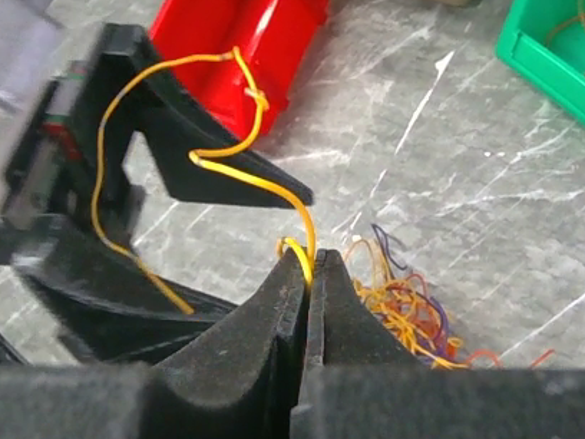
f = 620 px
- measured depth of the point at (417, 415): 3.2 centimetres
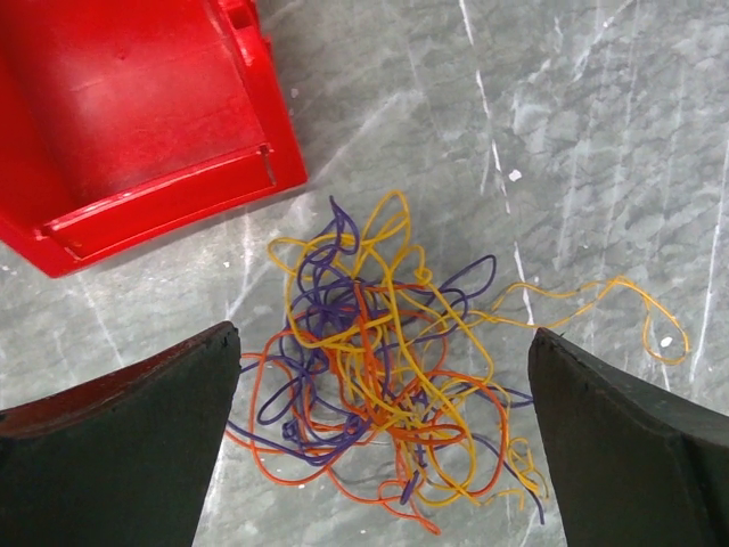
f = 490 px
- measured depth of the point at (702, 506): 5.9 centimetres
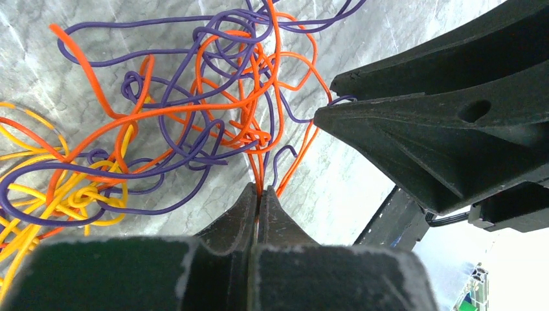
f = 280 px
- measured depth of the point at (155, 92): 13.2 centimetres
